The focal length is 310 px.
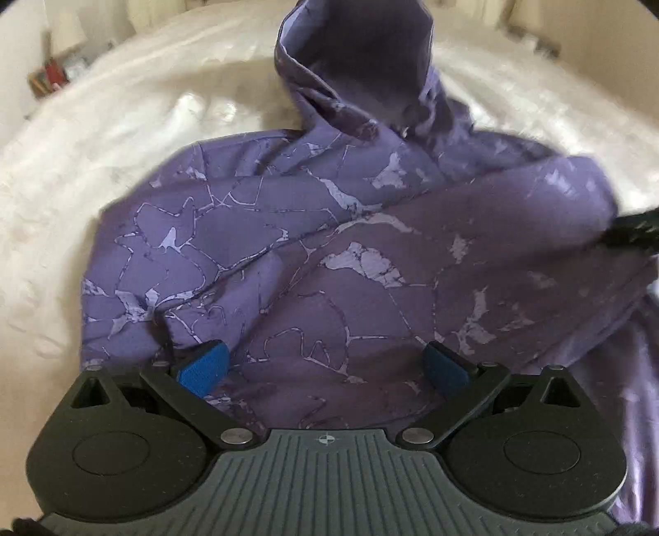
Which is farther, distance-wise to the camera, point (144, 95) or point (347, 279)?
point (144, 95)

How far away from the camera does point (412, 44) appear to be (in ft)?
0.845

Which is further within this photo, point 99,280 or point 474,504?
point 99,280

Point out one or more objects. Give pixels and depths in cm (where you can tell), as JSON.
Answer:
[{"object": "purple hoodie", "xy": [313, 231]}, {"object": "white bedcover", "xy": [82, 173], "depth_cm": 21.4}]

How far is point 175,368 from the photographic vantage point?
92 mm

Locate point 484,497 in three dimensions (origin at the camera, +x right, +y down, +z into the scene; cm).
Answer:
(2.8, 3.9, 4.0)

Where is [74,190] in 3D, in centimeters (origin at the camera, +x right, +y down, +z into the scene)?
(-23.5, -8.1, 20.0)

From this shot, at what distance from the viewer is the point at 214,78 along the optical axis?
32.3 cm

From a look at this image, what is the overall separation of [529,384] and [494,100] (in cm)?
42.1

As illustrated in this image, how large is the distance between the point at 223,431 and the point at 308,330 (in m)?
0.075

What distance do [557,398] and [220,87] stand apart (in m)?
0.409

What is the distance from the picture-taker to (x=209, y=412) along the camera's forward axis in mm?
69

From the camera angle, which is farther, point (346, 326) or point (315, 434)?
point (346, 326)

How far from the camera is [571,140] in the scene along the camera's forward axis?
29.7 centimetres

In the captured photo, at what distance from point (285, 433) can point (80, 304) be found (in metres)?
0.168

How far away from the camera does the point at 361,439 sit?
0.061 m

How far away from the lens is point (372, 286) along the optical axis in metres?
0.143

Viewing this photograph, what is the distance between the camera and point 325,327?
0.443 feet
